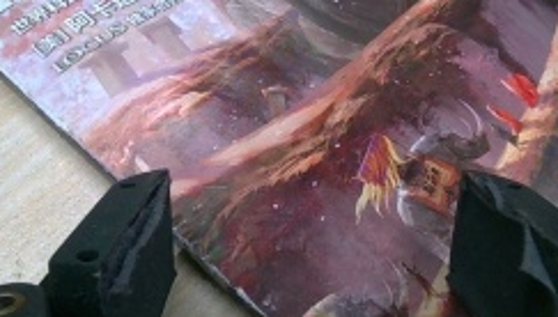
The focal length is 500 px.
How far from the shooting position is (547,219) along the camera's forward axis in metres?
0.076

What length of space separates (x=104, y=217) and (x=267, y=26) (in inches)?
3.26

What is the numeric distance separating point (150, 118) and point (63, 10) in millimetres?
45

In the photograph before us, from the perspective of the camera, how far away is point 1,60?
129 millimetres

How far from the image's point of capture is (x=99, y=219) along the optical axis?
0.075m

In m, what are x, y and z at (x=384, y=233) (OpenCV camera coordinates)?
(0.024, 0.017, 0.111)

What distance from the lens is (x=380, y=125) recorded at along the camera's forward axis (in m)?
0.126

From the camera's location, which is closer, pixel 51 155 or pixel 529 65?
pixel 51 155

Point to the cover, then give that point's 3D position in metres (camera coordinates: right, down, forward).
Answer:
[338,81], at (0.016, -0.020, 0.132)

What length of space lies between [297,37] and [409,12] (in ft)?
0.117

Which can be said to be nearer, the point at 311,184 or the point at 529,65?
the point at 311,184

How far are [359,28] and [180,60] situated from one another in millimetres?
51

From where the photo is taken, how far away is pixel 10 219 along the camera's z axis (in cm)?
10.8

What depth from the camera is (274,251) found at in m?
0.107

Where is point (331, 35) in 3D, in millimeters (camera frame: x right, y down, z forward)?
(15, -34, 140)

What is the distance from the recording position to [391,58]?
138 millimetres

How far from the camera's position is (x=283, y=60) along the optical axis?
134 millimetres

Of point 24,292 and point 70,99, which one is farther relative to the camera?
point 70,99
